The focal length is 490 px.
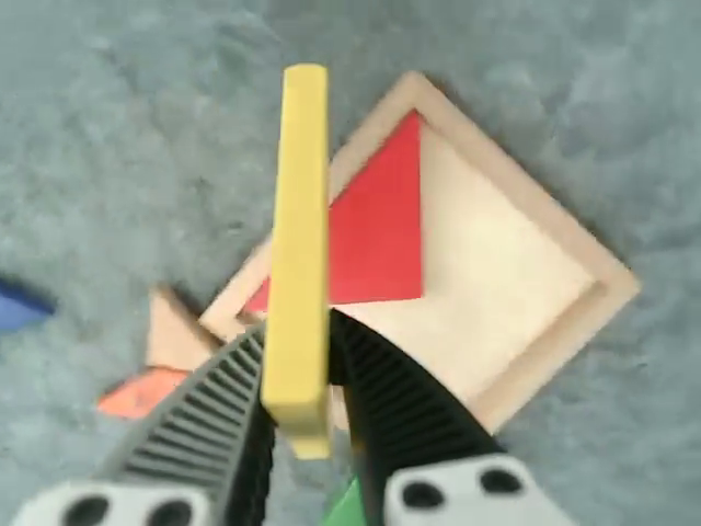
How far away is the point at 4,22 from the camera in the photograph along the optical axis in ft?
0.593

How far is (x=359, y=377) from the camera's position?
0.332 ft

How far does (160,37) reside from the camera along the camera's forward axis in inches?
7.15

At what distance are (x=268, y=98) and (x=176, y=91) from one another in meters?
0.034

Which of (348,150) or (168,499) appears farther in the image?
(348,150)

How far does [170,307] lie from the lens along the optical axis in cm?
19.2

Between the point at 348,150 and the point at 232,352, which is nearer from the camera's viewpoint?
the point at 232,352

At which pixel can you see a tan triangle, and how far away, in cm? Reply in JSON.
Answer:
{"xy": [170, 334], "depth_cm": 19.3}

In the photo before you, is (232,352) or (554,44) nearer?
(232,352)

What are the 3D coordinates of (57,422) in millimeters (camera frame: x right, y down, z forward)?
(-125, 68, 213)

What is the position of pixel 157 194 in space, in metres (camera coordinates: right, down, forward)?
(-0.075, -0.027, 0.193)

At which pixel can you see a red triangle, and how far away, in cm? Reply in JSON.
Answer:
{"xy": [378, 230], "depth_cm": 18.6}

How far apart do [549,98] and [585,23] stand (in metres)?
0.028

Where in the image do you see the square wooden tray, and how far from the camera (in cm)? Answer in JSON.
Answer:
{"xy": [526, 181], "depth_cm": 18.4}

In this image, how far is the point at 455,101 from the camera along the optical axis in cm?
18.6

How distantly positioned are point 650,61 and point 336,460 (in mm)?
202

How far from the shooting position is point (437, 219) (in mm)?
194

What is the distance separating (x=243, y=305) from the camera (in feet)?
0.632

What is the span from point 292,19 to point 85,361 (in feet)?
0.522

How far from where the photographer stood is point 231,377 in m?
0.100
